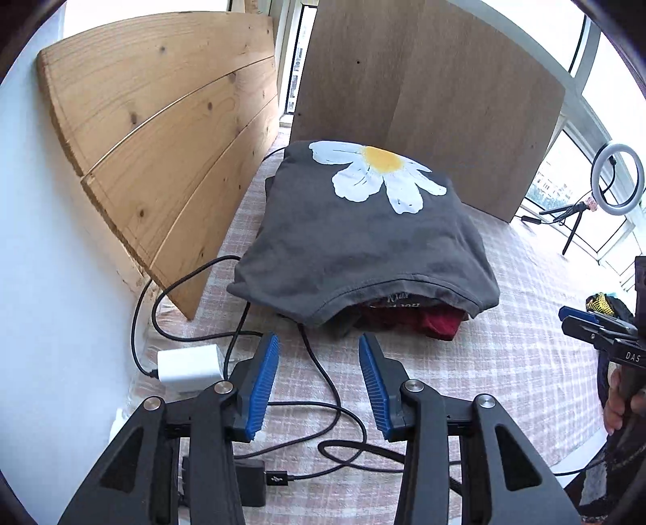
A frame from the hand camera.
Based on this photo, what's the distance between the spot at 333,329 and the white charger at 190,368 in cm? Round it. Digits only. 14
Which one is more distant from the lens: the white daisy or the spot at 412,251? white daisy
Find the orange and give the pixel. no orange in this image
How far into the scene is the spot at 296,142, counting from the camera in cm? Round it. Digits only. 29
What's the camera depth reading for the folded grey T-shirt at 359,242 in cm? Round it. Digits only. 23
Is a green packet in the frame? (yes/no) no
